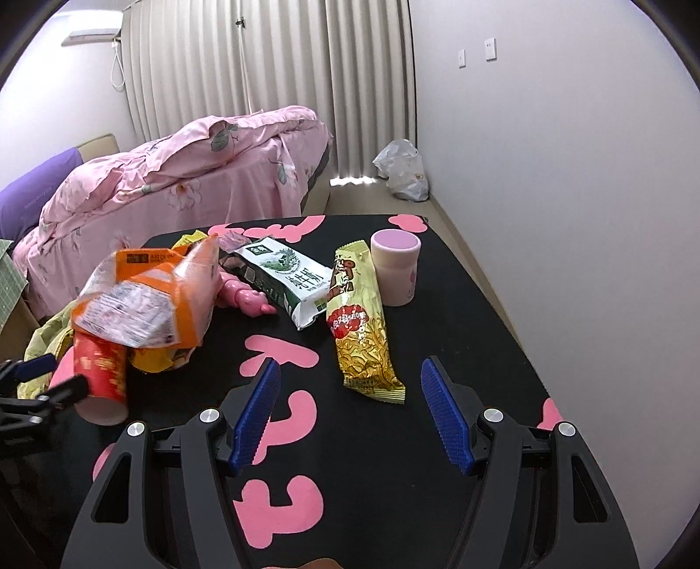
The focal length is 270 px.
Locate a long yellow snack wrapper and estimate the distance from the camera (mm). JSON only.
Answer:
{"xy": [358, 315], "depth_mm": 210}

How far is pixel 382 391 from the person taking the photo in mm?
186

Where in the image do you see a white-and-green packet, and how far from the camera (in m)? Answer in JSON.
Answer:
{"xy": [284, 275], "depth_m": 0.269}

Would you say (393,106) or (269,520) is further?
(393,106)

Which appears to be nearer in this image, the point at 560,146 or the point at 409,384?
the point at 409,384

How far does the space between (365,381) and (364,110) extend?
7.393 ft

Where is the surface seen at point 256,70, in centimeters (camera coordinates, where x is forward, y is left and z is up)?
(155.2, 77.4, 184.4)

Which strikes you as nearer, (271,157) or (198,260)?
(198,260)

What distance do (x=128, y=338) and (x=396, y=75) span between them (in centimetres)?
235.9

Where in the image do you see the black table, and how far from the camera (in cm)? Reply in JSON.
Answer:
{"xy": [459, 332], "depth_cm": 24.8}

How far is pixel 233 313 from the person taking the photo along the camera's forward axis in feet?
0.88

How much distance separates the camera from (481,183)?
0.97 metres

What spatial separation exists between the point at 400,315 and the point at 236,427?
0.712ft

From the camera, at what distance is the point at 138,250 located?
22.0 centimetres

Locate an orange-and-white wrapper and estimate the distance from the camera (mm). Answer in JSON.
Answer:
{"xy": [148, 297], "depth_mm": 183}

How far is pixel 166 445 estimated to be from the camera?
0.06 metres

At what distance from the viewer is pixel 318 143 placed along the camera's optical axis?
1.21m

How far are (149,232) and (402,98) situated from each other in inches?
81.36

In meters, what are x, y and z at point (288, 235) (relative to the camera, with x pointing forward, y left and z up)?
(0.408, 0.097, 0.092)

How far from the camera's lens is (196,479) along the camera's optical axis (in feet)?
0.15

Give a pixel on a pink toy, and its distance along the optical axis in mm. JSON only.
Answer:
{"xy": [249, 300], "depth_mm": 248}

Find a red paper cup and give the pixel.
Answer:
[103, 372]

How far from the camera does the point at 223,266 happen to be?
0.990ft
